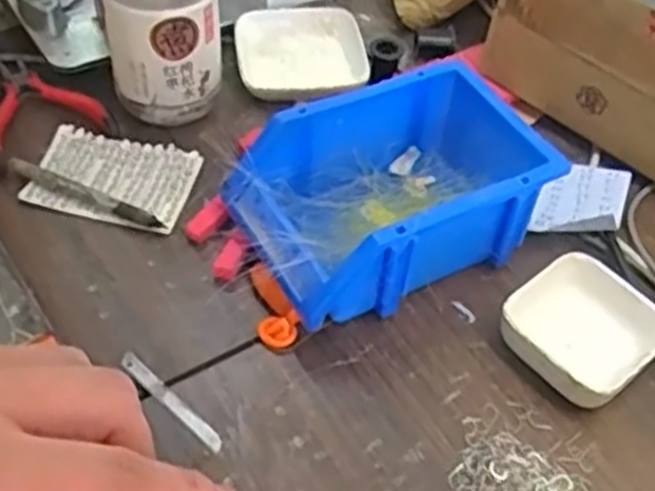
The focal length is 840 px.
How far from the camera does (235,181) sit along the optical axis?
0.534m

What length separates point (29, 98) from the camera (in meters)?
0.634

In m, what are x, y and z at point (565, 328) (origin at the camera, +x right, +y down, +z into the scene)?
(0.147, 0.051, 0.514)

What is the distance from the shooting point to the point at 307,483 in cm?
45.1

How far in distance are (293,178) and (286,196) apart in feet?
0.043

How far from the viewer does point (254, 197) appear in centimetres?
53.2

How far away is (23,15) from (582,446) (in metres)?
0.537

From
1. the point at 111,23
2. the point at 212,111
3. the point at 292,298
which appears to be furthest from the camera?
the point at 212,111

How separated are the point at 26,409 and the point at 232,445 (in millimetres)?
246

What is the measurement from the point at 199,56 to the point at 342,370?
0.246 meters

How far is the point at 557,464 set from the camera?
46.6 centimetres

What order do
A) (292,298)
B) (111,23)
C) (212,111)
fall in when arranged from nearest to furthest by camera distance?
(292,298) < (111,23) < (212,111)

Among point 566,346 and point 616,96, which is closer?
point 566,346

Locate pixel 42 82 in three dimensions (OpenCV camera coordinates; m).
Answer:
(-0.214, -0.123, 0.645)

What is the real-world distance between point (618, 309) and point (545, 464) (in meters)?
0.111

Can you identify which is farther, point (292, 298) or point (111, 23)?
point (111, 23)

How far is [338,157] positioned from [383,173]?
0.152 ft

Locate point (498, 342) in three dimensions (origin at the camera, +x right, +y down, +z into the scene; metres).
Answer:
(0.105, 0.060, 0.513)

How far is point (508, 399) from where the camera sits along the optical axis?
19.34 inches

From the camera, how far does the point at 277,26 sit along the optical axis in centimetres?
70.5

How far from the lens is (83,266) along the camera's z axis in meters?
0.542

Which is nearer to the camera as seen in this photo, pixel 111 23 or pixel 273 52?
pixel 111 23

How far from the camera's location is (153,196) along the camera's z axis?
58.4cm
